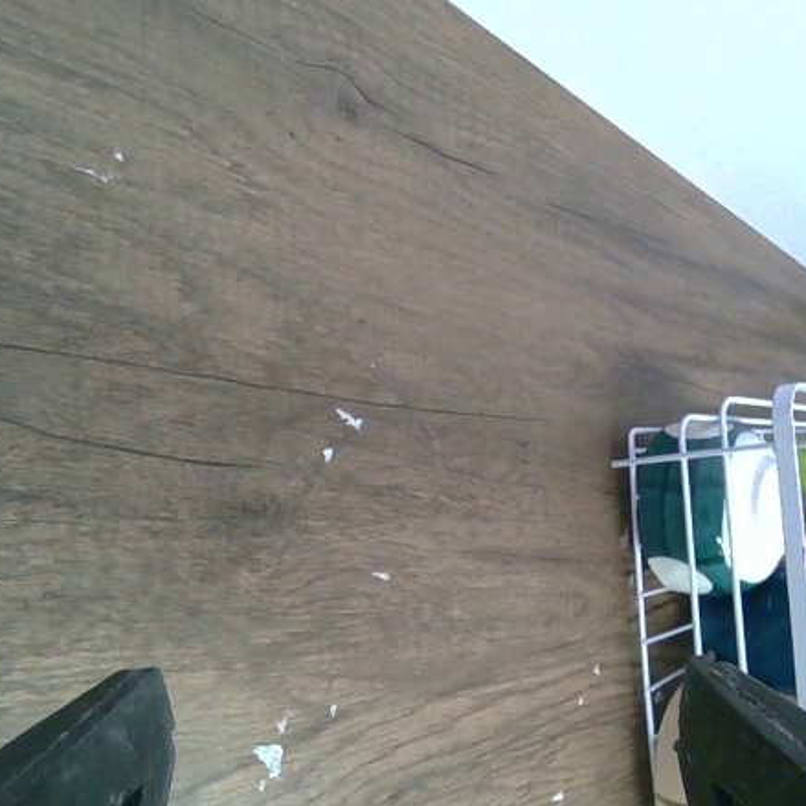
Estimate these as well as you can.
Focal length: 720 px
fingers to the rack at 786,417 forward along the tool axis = 10.5 in
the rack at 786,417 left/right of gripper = right
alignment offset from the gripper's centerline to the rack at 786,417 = right 7.3 in and down 2.7 in
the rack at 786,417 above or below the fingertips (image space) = above
